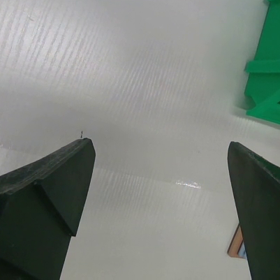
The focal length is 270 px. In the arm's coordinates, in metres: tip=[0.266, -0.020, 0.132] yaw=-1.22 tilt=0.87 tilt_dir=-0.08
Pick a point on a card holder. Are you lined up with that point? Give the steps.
Card holder: pixel (239, 252)
Going straight down, the gripper lands at: (107, 117)
Gap right in the picture ~ 0.167 m
Gap up in the picture ~ -0.187 m
Picture right, in the arm's axes = (cos(yaw), sin(yaw)) = (cos(-1.22), sin(-1.22)) = (0.344, -0.939)
Picture up, in the arm's axes = (-sin(yaw), cos(yaw)) = (0.939, 0.344)
Move = gap right * picture right + gap up * picture up = 0.167 * (0.344, -0.939) + (-0.187) * (0.939, 0.344) = (-0.118, -0.221) m
Goal = tip + move = (0.266, -0.020) + (-0.118, -0.221) = (0.148, -0.241) m
Length of the move = sqrt((-0.118)**2 + (-0.221)**2) = 0.251 m
Lined up (within 0.02 m)? 0.251 >= 0.02, so no
